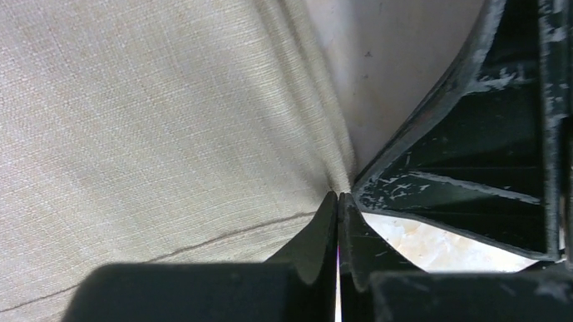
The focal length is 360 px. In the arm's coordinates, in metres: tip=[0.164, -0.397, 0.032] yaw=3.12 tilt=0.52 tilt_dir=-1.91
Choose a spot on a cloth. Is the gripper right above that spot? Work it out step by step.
Cloth: at (168, 155)
Where the gripper would land: (333, 185)
Offset right in the image ≈ -0.069 m
Offset up in the image ≈ 0.018 m
Image right, in the arm's axes = (cos(yaw), sin(yaw)) = (cos(3.12), sin(3.12)) = (-1.000, 0.022)
Image up, in the arm's axes = (-sin(yaw), cos(yaw)) = (-0.022, -1.000)
Move = offset right × image right + offset up × image up = -0.069 × (-1.000, 0.022) + 0.018 × (-0.022, -1.000) = (0.069, -0.020) m
Target = tip + move = (0.164, -0.397) + (0.069, -0.020) = (0.233, -0.417) m
Distance to move = √(0.069² + (-0.020)²) = 0.072 m
Lined up (within 0.02 m)? 0.072 ≥ 0.02, so no
